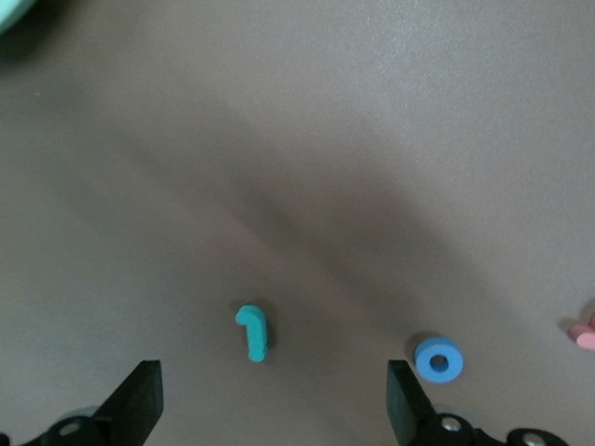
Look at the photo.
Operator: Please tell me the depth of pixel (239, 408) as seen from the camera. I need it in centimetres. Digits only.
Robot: 24.5
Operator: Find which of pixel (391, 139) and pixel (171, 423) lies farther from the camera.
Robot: pixel (171, 423)
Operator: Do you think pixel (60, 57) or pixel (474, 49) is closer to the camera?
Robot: pixel (474, 49)
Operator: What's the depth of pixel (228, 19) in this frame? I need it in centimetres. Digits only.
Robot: 18.2
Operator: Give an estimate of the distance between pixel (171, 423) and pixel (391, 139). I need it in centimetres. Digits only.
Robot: 23.2
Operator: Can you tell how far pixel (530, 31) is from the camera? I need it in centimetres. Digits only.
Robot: 16.5
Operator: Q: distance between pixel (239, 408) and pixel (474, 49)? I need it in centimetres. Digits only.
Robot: 24.2
